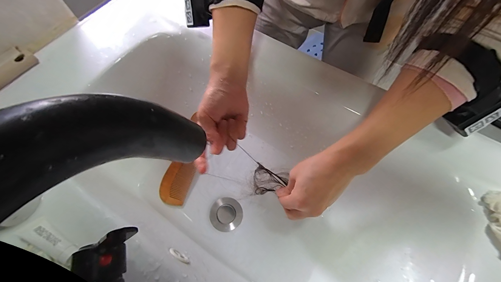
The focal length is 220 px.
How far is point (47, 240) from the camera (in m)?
0.237
